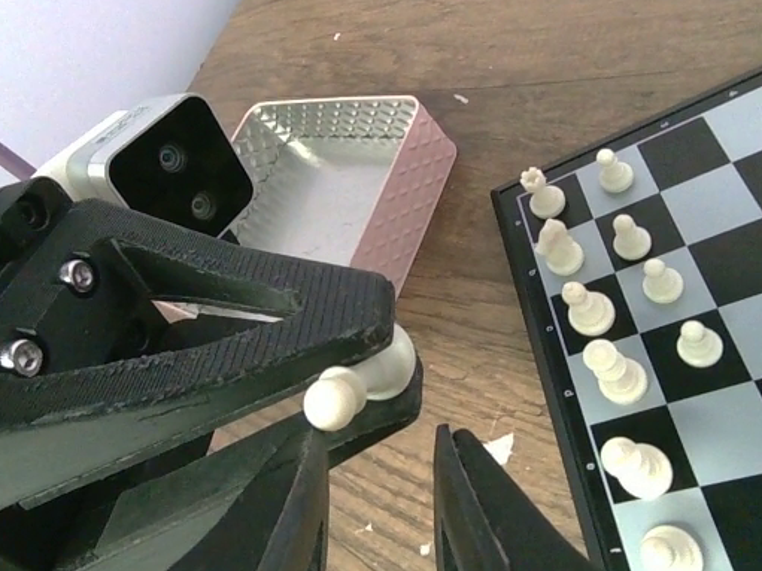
**Question:** Confirm or deny: the cream-white pawn at 662,285 is wider than 0.03 metres.
**Answer:** no

**Question:** Please report the distance between the lens and the board. Give it in m. Roughly is fine.
**Answer:** About 0.25 metres.

